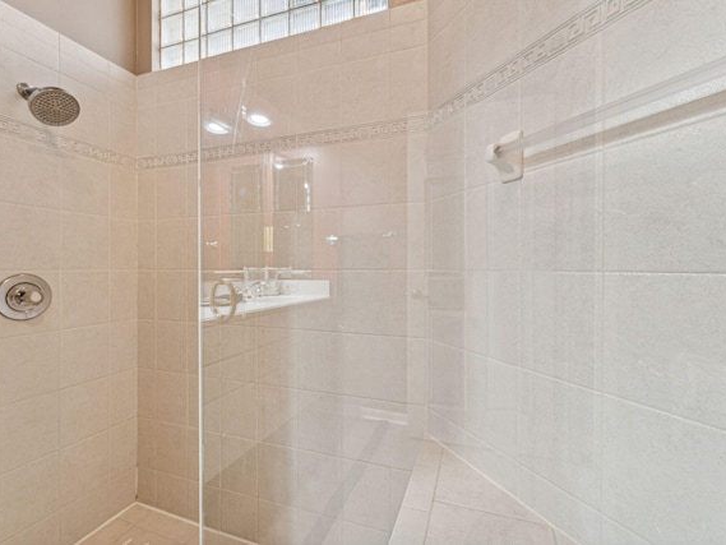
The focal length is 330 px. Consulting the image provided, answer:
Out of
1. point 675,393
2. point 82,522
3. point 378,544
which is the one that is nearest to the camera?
point 675,393

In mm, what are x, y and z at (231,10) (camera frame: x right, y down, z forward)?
(-517, -1029, 1294)

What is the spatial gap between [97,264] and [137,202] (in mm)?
351

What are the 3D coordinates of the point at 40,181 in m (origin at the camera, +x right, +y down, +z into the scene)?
(-1.21, -0.34, 1.23)

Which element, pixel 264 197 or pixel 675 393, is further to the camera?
pixel 264 197

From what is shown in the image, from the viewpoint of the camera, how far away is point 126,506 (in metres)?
1.55

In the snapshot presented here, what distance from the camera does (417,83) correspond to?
3.77 feet

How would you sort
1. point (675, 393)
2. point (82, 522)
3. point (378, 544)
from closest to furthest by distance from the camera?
point (675, 393) → point (378, 544) → point (82, 522)

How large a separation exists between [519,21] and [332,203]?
731mm

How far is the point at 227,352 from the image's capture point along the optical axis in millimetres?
1212

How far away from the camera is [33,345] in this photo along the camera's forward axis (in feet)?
3.98

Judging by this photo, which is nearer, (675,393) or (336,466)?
(675,393)

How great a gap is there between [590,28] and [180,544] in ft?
7.24

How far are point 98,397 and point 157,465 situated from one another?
1.41 feet

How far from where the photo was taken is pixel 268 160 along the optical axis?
1210 mm

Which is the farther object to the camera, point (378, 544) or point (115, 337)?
point (115, 337)

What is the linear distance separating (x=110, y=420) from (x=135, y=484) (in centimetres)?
37

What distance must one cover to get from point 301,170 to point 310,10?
63 centimetres

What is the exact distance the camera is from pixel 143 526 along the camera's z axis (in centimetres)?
148

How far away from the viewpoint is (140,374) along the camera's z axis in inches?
62.8

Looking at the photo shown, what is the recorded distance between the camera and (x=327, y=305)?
122 cm

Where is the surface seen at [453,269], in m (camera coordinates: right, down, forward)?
(0.29, -0.01, 1.05)

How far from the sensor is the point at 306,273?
122 cm
